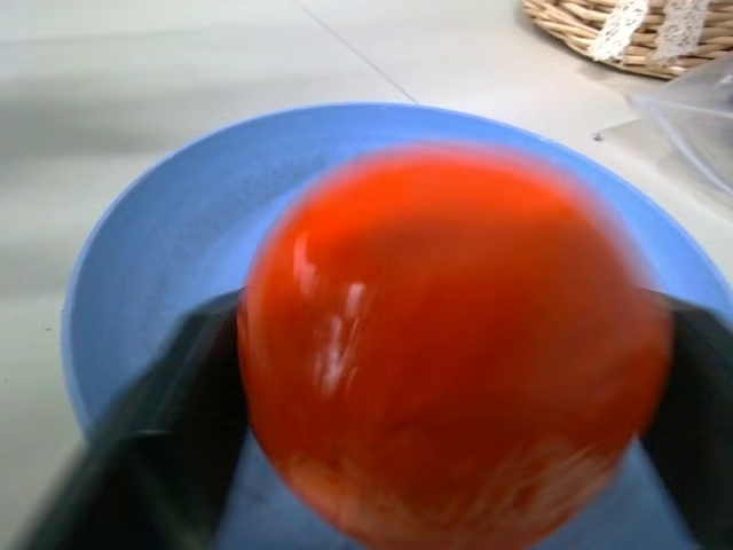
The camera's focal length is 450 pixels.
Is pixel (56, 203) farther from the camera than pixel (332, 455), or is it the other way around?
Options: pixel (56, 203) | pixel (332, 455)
pixel (56, 203)

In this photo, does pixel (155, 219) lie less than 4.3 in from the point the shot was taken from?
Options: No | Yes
No

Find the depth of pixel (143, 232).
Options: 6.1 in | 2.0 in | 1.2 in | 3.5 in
6.1 in

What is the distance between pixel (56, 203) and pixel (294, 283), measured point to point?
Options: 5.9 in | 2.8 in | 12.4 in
5.9 in

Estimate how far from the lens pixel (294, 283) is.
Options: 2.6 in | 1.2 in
2.6 in

